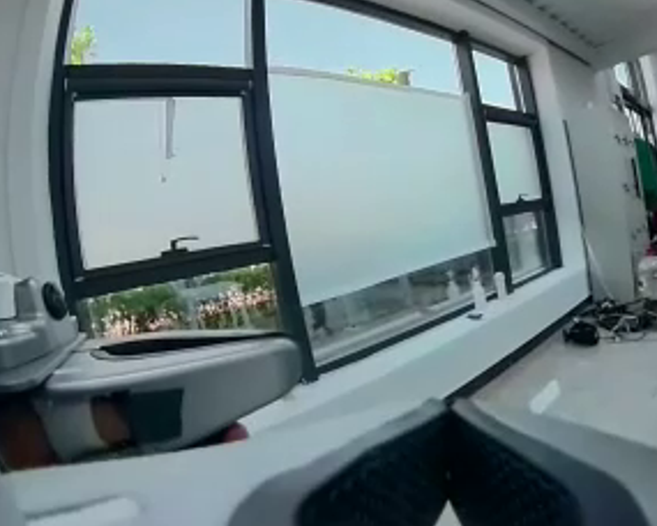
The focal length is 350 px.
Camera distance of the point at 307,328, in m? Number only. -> 1.863
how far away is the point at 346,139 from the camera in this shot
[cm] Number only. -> 195.0
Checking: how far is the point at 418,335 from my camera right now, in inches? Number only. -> 81.2
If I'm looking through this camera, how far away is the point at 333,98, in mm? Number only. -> 1919
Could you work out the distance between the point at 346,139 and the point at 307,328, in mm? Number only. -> 1062
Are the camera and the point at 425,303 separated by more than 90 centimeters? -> yes
